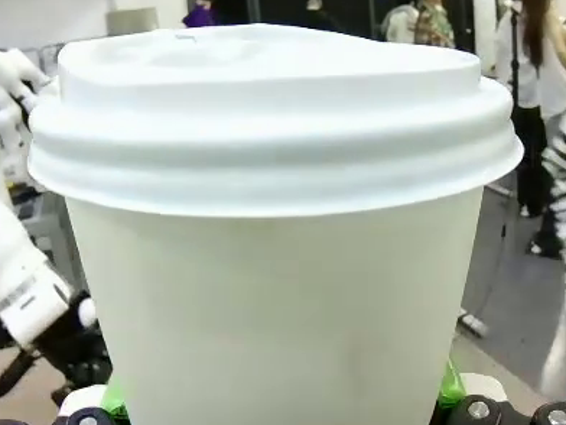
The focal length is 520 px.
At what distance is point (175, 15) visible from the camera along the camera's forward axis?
5.980m

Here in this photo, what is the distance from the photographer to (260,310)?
0.066 m

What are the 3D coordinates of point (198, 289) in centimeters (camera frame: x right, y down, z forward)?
(-1.1, 1.0, 6.6)

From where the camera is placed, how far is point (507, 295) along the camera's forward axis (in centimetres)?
257.0

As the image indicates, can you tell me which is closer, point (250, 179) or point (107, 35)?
point (250, 179)

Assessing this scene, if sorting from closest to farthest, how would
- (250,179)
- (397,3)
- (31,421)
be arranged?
1. (250,179)
2. (31,421)
3. (397,3)

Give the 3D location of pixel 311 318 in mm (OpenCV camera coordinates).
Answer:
(4, 14, 67)

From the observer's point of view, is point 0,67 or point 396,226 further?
point 0,67

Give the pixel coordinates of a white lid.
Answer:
(276,117)

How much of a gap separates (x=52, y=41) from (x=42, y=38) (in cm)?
13.2

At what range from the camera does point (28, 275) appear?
0.511 metres

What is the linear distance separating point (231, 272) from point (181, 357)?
0.060 ft

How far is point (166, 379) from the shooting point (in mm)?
76

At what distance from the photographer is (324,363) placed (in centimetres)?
7.1

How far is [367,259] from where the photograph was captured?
65 millimetres

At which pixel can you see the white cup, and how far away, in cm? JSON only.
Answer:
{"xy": [276, 323], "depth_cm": 6.7}

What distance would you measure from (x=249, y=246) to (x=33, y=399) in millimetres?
856

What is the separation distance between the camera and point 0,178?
198.4 cm
